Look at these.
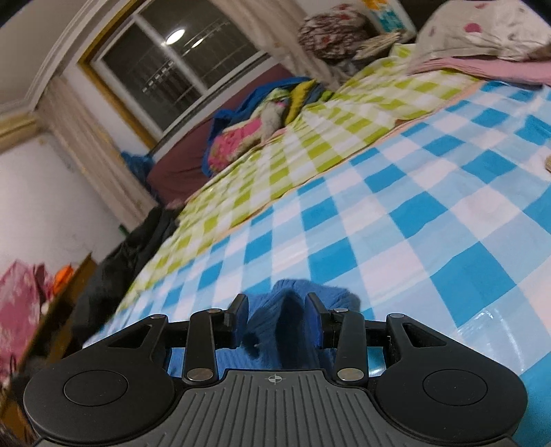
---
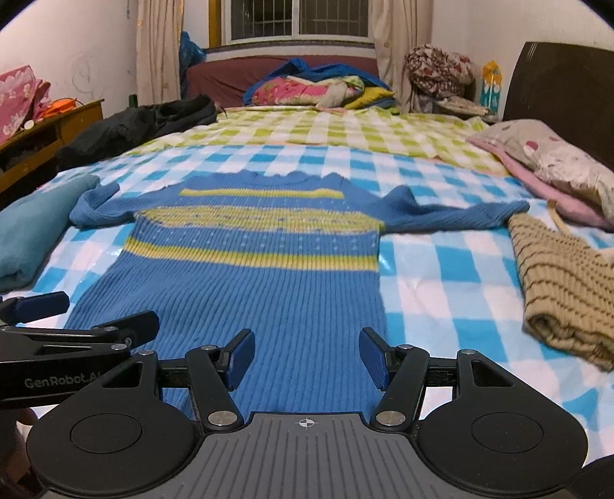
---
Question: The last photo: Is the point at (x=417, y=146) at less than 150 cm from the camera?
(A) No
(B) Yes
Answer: (B) Yes

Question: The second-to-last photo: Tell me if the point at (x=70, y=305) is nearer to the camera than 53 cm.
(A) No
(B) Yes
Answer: (A) No

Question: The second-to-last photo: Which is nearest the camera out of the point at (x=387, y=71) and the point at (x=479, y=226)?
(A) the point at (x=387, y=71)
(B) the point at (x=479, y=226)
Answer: (B) the point at (x=479, y=226)

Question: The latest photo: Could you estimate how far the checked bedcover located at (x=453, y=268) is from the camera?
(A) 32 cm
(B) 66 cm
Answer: (A) 32 cm

